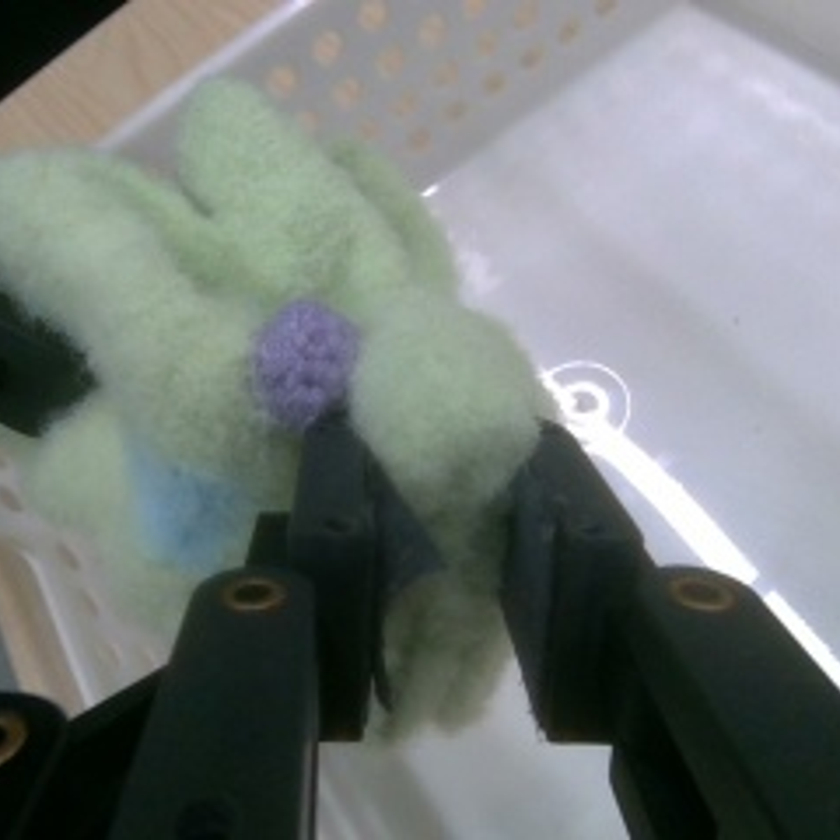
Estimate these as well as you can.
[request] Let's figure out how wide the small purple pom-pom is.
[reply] 1.1 cm.
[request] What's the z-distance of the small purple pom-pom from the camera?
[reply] 9.0 cm.
